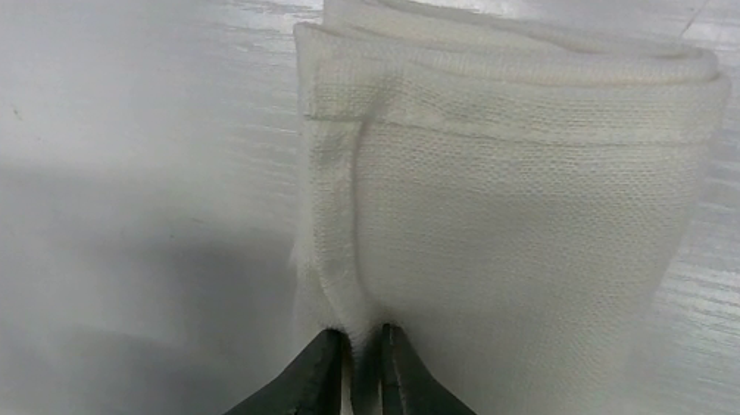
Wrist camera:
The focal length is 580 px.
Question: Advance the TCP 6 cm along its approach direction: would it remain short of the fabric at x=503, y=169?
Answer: Nope

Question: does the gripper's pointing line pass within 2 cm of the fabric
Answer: Nope

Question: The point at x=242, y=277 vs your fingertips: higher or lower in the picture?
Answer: Higher

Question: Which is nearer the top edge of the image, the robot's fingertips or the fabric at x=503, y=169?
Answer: The fabric at x=503, y=169

